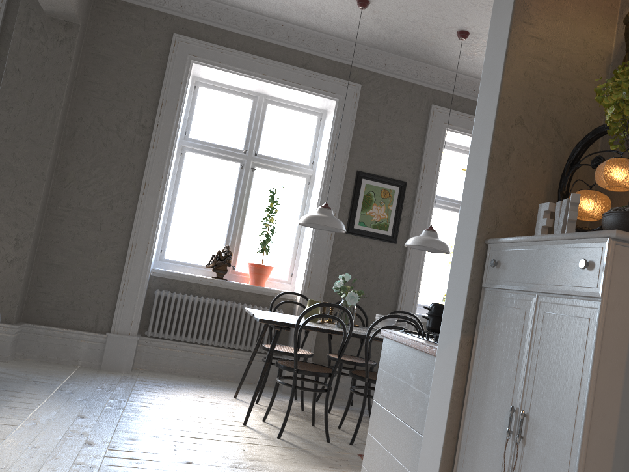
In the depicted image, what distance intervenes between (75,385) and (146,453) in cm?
146

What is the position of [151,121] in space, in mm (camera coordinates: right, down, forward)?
(-1420, -1002, 5132)

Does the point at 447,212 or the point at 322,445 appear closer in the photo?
the point at 322,445

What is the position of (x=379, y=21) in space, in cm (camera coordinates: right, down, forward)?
(55, -182, 489)

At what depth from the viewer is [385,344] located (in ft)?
9.50

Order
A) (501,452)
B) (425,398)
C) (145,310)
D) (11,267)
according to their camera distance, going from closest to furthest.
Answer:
(501,452) < (425,398) < (11,267) < (145,310)

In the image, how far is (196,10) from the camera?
17.1 ft

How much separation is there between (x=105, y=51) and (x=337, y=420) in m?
3.66

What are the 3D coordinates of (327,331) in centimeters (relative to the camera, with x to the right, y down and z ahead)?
(9, 67, 402)

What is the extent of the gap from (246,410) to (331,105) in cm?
298

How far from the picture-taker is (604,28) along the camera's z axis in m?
2.22

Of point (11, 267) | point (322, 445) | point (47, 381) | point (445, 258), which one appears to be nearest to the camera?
point (322, 445)

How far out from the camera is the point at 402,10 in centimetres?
461

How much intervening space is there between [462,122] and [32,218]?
4003mm

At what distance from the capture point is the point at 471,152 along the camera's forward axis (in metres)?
2.25

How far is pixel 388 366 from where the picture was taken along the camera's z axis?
280cm

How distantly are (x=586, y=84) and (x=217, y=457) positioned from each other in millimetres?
2587

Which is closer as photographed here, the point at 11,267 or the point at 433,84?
the point at 11,267

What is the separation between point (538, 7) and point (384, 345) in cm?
168

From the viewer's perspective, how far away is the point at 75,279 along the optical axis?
495 cm

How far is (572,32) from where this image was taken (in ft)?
7.18

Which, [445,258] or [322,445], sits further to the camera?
[445,258]

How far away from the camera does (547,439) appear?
5.06 feet
